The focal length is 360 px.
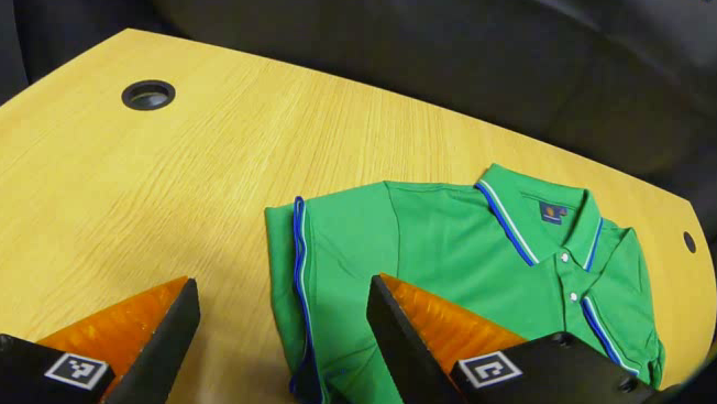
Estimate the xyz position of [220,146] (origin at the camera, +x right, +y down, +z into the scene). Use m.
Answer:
(-0.106, -0.047, 0.254)

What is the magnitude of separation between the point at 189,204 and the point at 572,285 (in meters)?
0.306

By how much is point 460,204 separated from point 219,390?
23.6 centimetres

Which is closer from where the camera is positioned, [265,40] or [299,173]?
[299,173]

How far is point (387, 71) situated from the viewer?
0.389m

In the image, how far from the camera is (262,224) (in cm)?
21.9

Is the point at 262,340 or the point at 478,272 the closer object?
the point at 262,340

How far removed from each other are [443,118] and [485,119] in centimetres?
7.7

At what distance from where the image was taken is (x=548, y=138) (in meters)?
0.433

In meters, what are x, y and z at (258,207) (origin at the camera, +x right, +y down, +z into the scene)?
(-0.065, 0.005, 0.226)

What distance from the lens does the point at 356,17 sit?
338 mm

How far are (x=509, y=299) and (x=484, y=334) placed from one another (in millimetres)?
146

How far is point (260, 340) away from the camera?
0.167m

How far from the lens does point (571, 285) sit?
0.832 ft

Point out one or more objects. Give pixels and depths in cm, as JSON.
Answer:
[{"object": "green polo shirt", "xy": [448, 260], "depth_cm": 24.8}, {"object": "wooden table", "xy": [52, 203], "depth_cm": 16.0}]

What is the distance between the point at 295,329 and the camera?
0.176 meters

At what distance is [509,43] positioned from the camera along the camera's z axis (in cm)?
34.0

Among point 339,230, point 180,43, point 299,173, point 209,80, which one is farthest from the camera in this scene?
point 180,43
